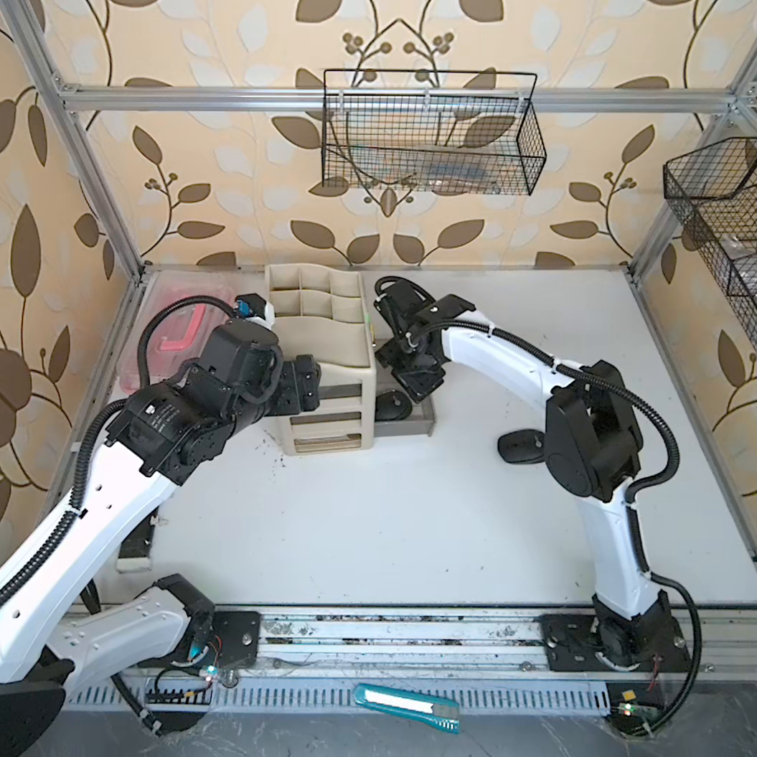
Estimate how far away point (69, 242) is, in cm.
103.4
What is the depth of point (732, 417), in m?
0.969
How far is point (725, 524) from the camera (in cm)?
86.7
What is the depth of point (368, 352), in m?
0.770
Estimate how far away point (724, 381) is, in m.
0.986
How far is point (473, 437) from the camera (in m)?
0.949
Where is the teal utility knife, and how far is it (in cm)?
(444, 715), 68.4 cm
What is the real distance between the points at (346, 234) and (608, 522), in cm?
80.5
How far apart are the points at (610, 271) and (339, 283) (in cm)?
71.3
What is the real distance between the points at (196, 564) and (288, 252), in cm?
67.7
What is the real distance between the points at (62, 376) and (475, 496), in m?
0.784
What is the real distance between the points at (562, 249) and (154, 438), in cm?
104.4
